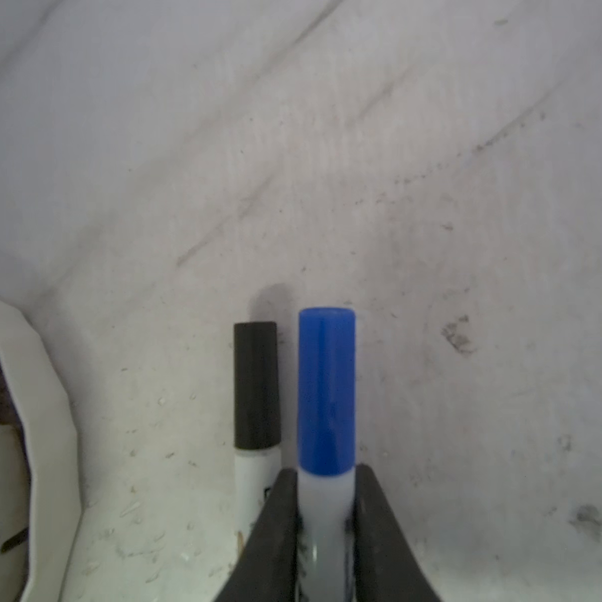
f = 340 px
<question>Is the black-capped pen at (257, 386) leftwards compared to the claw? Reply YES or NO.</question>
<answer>YES</answer>
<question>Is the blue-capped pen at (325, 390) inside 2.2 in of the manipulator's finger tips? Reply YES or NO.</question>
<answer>YES</answer>
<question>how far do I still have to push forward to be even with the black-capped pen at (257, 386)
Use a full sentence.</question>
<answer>To be level with the black-capped pen at (257, 386), the gripper must still advance 0.6 in.</answer>
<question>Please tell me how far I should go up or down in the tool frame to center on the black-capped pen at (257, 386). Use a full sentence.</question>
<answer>The up/down offset of the black-capped pen at (257, 386) from the tool axis, in the gripper's frame, is 0.8 in up.</answer>
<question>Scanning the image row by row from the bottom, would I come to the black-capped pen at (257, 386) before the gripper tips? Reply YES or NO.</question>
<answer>NO.</answer>
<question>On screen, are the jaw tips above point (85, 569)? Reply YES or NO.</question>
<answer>YES.</answer>
